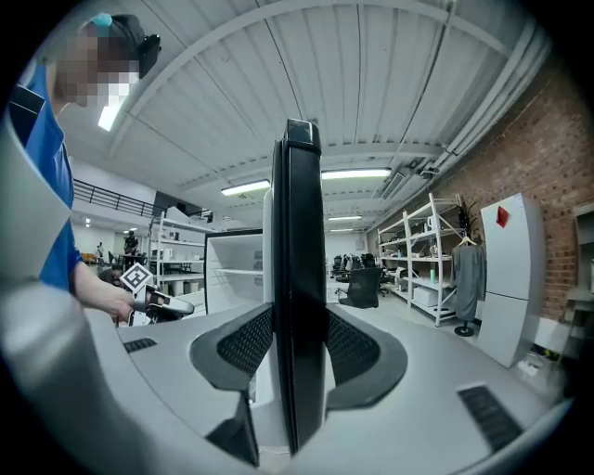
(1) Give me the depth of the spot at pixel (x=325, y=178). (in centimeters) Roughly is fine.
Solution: Looks like 238 cm.
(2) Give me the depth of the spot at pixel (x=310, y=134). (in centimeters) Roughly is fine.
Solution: Looks like 10 cm.
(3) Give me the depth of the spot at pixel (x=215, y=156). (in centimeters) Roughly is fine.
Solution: Looks like 211 cm.
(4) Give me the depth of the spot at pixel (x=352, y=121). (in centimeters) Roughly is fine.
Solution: Looks like 153 cm.
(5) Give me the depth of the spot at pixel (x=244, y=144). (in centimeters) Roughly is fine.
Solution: Looks like 193 cm.
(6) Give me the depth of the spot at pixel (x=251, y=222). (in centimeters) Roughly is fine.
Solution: Looks like 514 cm.
